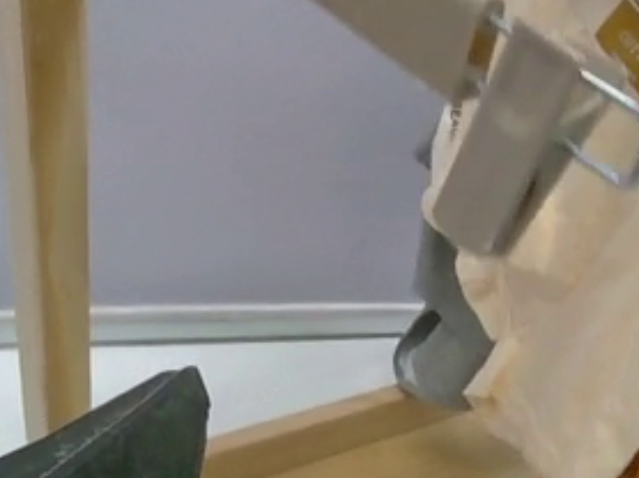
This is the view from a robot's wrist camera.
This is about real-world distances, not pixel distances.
<question>Pixel (58,474) is how far from pixel (458,81)?</question>
<answer>7.3 inches</answer>
<question>What's the as-the-crow-flies distance from pixel (539,338) to pixel (545,242)?</question>
<answer>2.2 inches</answer>
<question>With pixel (58,143) as zero, what's the depth of pixel (612,12)?</question>
<answer>5.4 inches</answer>
<question>Estimate the distance between the camera and pixel (539,338).</question>
<answer>18.7 inches</answer>
<question>What's the front-to-back distance from pixel (58,474) to pixel (545,242), relative to the camera?</question>
<answer>13.8 inches</answer>
